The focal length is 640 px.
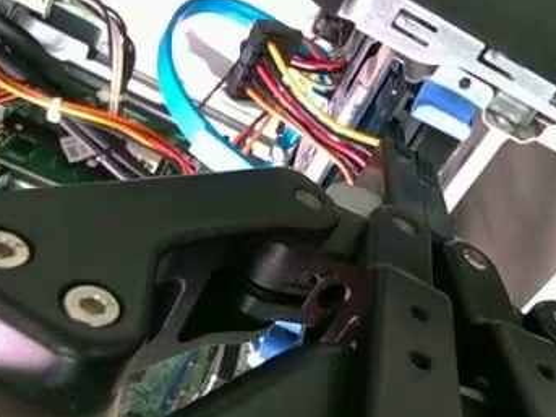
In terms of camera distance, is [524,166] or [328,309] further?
[524,166]

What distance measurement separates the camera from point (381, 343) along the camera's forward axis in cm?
8.2

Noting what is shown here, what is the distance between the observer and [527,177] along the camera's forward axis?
0.281m

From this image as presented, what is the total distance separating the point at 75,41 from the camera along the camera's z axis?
0.339 meters

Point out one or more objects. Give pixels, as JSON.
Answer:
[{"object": "looping blue data cable", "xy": [169, 73]}]

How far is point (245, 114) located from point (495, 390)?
27.5cm

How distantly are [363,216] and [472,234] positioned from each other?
8.07 inches

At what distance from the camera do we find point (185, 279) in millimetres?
100

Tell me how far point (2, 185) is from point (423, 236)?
1.046 ft

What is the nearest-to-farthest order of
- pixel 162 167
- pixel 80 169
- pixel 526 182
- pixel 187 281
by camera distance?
pixel 187 281 < pixel 526 182 < pixel 162 167 < pixel 80 169

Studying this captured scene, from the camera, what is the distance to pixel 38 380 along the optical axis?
7.1cm

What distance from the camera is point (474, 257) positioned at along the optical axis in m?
0.125

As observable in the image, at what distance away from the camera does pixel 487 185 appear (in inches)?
12.69

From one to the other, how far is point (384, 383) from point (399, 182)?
0.244ft

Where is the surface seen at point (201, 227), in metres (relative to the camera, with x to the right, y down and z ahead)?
(-0.011, 0.003, 0.095)

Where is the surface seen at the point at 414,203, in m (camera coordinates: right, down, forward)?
(0.030, -0.001, 0.138)

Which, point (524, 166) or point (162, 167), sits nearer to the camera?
point (524, 166)

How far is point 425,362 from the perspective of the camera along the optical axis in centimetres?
8.3
